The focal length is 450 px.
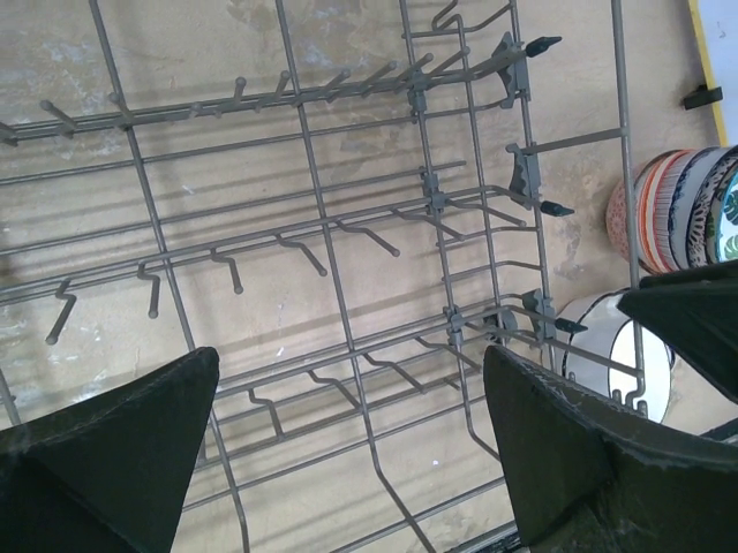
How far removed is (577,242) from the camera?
1.460ft

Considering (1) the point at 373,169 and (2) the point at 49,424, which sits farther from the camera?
(1) the point at 373,169

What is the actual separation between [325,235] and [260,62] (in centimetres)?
13.6

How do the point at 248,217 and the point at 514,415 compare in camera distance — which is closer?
the point at 514,415

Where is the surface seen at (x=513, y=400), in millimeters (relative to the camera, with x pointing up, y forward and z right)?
(-32, 118, 37)

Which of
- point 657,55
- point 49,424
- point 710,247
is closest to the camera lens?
point 49,424

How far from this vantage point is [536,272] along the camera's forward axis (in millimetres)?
434

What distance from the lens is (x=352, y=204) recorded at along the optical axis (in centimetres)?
36.4

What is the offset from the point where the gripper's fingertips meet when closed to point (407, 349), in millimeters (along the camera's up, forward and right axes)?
(-36, 248, 37)

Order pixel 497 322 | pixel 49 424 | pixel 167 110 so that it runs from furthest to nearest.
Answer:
1. pixel 497 322
2. pixel 167 110
3. pixel 49 424

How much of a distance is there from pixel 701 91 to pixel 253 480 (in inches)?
22.11

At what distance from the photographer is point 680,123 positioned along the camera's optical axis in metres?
0.47

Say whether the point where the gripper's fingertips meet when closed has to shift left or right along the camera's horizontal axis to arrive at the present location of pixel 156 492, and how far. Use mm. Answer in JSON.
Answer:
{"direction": "left", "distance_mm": 44}

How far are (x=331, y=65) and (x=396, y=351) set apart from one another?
23.9 centimetres

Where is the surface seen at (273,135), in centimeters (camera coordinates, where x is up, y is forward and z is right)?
(10.9, 33.6, -7.6)

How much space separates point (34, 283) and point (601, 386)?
0.46 meters

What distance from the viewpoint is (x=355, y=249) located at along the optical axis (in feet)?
1.21

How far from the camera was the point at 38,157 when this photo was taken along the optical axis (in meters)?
0.29

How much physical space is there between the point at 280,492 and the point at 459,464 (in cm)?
17.0

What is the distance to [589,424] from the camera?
81mm

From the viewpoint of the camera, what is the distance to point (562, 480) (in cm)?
8.8

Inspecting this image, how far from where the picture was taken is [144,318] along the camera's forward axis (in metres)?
0.32

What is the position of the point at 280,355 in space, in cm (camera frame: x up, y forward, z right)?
(-6.0, 35.9, -7.5)

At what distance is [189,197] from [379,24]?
0.659ft

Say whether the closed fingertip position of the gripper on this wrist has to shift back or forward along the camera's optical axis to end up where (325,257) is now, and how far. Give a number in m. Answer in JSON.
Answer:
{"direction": "forward", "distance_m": 0.214}

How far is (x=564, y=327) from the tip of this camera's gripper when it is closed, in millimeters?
217

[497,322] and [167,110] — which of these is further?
[497,322]
